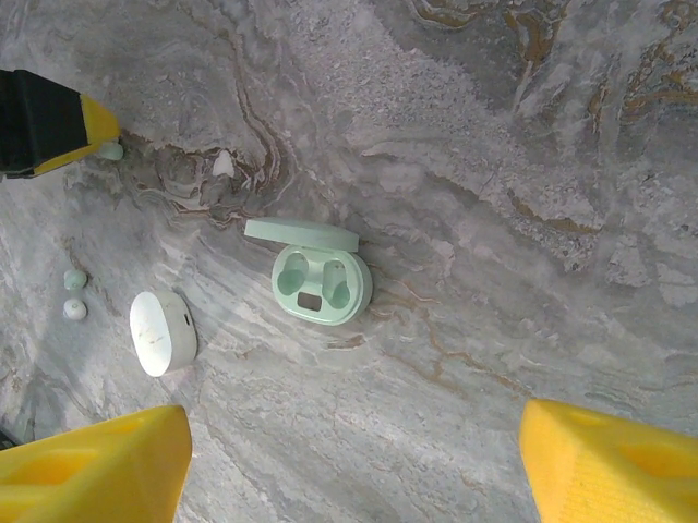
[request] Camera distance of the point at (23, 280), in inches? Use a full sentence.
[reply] Seen from the camera, the point at (23, 280) lies at a depth of 17.7in.
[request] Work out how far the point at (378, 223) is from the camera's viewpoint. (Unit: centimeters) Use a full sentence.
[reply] Along the camera's viewing axis, the point at (378, 223) is 22.4cm out.
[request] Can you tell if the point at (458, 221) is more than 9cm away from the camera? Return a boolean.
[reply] true
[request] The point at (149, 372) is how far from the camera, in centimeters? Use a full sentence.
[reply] In camera coordinates, the point at (149, 372) has a depth of 28.5cm.
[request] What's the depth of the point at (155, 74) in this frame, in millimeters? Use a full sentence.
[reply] The point at (155, 74) lies at roughly 333mm from the camera.
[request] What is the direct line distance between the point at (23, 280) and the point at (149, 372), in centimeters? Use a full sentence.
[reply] The distance from the point at (23, 280) to the point at (149, 372) is 27.4cm.
